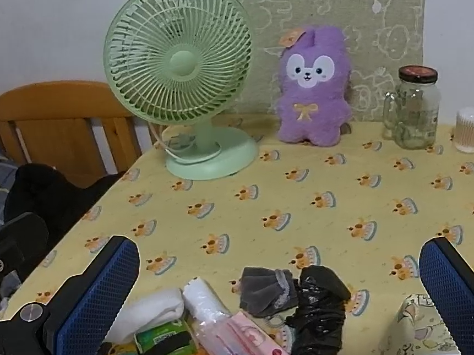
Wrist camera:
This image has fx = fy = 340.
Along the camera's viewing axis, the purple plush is 23 inches out.
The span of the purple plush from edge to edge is 5 inches.
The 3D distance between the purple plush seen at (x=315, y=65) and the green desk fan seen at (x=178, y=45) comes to 11 inches.
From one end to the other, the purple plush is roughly 9 inches.
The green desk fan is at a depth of 16 inches.
